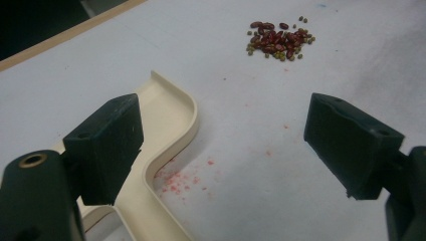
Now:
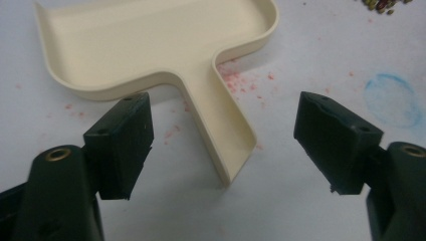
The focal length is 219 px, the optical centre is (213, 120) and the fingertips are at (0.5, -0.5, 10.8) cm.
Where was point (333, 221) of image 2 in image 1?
out of view
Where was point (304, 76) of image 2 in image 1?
[243, 148]
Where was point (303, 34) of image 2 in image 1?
[231, 107]
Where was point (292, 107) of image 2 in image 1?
[240, 185]
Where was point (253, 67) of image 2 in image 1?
[192, 159]
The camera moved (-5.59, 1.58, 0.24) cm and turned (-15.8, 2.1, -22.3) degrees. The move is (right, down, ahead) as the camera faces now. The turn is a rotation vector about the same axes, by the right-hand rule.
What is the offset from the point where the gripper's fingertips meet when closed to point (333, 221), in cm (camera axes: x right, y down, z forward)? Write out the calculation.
Match in image 1: out of view, so can't triangulate
Depth ≈ 13.1 cm
Right of the camera = (x - centre x) · depth / focal length = (333 - 213) · 13.1 / 219 = 7.2 cm
Down from the camera = (y - centre y) · depth / focal length = (221 - 120) · 13.1 / 219 = 6.0 cm
From the fingertips = (right, down, depth) - fingertips = (7.2, 6.0, 13.1) - (0.5, -0.5, 10.8) = (6.7, 6.5, 2.3) cm
Between the fingers? no
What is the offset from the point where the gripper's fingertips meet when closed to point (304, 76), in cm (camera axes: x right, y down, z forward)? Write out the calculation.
Match in image 1: (243, 148)
Lens distortion: small
Corrected for the turn = (243, 148) rotated by (15.8, -2.1, 22.3) degrees = (234, 96)
Disparity in x = 234 - 304 = -70 px
Pixels from centre = 234 - 213 = 21 px
Depth = (focal length · move right - pixels from centre · move ahead) / disparity = (219 · (-5.59) - 21 · 0.24) / (-70) = (-1224.21 - 5.04) / (-70) = -1229.25 / (-70) = 17.6 cm
Right of the camera = (x - centre x) · depth / focal length = (304 - 213) · 17.6 / 219 = 7.3 cm
Down from the camera = (y - centre y) · depth / focal length = (76 - 120) · 17.6 / 219 = -3.5 cm
From the fingertips = (right, down, depth) - fingertips = (7.3, -3.5, 17.6) - (0.5, -0.5, 10.8) = (6.8, -3.0, 6.8) cm
Between the fingers? no
